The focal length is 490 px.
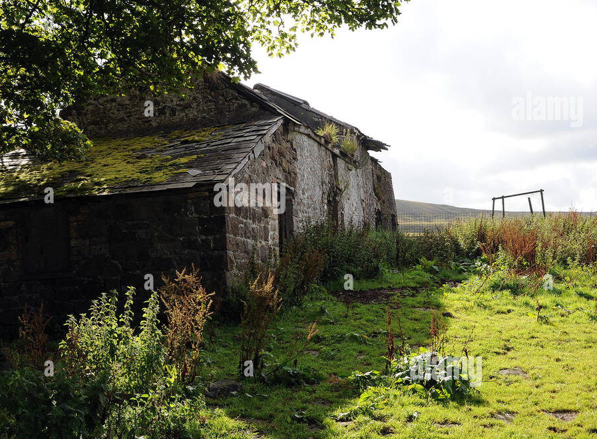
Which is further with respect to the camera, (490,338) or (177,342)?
(490,338)

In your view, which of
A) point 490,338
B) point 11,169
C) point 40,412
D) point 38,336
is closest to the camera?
point 40,412

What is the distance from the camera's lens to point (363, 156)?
77.3 feet

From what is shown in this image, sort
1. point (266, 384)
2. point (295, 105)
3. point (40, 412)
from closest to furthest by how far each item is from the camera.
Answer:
point (40, 412)
point (266, 384)
point (295, 105)

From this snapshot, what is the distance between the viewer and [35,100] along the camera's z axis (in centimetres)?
954

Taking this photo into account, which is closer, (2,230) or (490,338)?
(490,338)

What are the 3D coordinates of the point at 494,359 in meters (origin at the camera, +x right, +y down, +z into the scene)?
(2.64, 1.90, 6.96)

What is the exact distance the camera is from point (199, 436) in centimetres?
473

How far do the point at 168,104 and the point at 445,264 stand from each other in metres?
9.79

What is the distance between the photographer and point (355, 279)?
14.0 m

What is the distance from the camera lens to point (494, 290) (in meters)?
11.4

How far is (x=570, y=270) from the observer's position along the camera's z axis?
12.6 m

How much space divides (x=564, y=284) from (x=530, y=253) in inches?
96.6

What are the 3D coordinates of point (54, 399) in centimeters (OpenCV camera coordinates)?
(-205, 151, 393)

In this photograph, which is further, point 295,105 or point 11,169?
point 295,105

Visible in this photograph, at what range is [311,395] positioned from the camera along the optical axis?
236 inches

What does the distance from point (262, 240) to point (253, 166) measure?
5.74 ft

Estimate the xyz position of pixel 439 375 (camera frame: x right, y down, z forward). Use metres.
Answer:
(1.58, 1.76, 5.72)

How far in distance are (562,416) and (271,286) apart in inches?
138

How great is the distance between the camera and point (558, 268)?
12837 millimetres

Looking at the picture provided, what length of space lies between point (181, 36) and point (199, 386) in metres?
6.38

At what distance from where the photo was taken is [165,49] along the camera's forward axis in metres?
8.99

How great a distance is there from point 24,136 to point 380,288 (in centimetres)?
934
